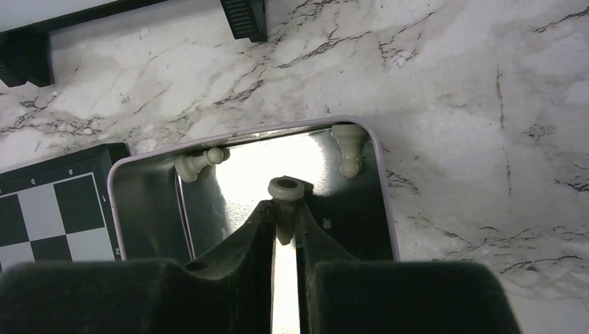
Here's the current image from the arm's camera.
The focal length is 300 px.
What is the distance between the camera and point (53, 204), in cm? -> 18.4cm
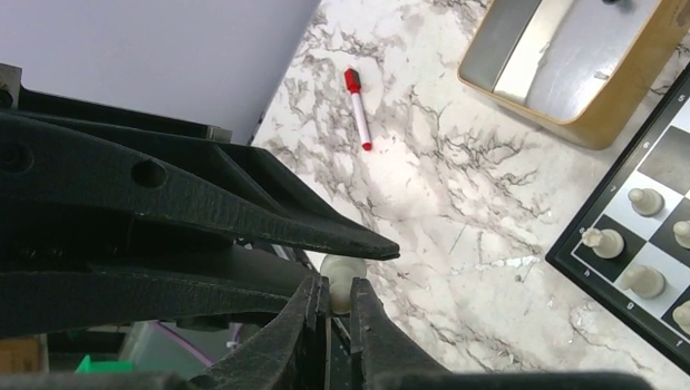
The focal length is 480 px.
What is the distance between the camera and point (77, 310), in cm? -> 14.1cm
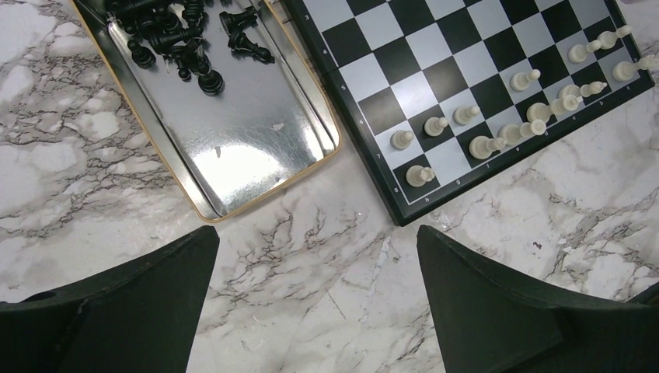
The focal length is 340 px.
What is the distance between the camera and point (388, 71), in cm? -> 28.2cm
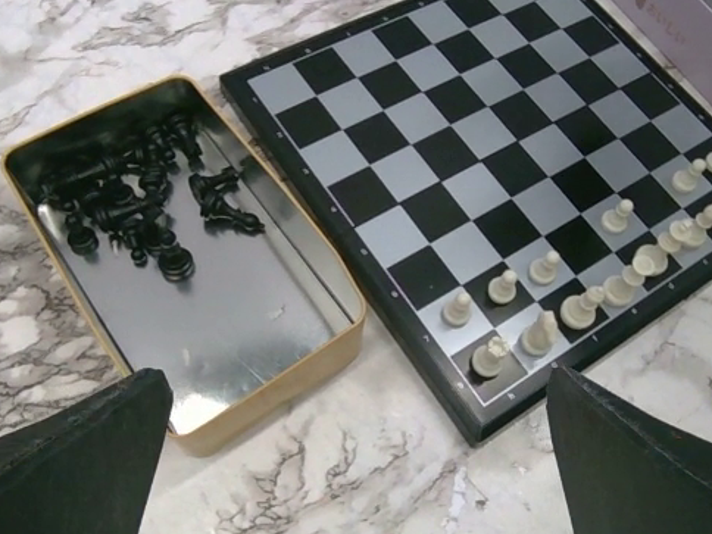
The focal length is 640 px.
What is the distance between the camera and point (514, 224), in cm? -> 38.7cm
